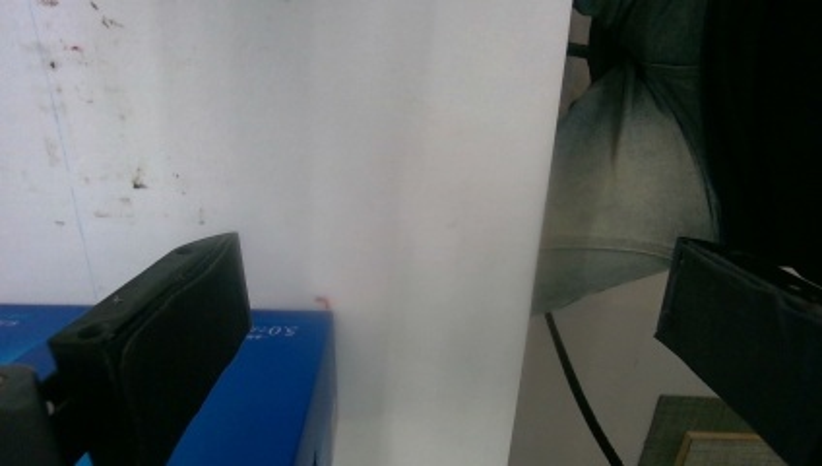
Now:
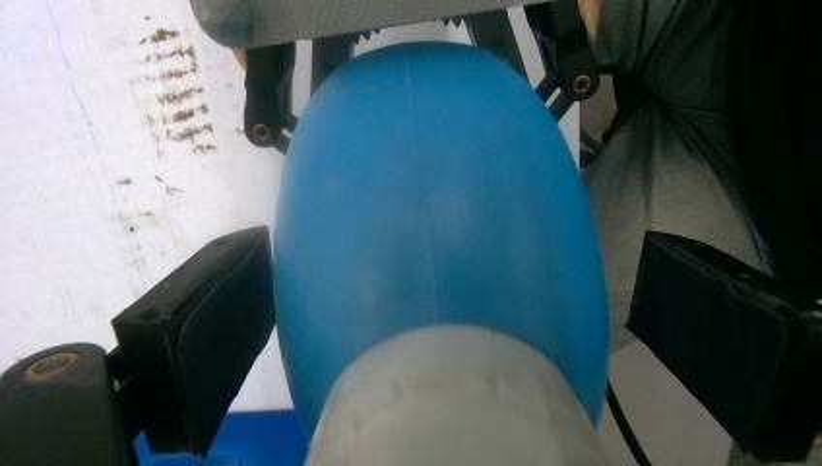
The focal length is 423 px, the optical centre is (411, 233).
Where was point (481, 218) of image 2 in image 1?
out of view
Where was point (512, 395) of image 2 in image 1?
out of view
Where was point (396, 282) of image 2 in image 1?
out of view
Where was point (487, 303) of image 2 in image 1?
out of view
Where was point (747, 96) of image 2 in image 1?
[721, 44]
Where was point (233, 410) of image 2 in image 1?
hidden
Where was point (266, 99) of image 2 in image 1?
moved
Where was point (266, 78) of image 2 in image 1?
moved
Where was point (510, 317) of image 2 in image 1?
out of view
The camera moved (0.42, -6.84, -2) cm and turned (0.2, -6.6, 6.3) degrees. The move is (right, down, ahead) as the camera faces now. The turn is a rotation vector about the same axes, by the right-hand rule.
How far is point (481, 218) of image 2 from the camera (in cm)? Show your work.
In image 1: out of view, so can't triangulate
Depth by eye: about 6.8 cm
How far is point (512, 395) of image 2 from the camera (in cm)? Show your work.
In image 1: out of view, so can't triangulate
Depth by eye: about 5.3 cm
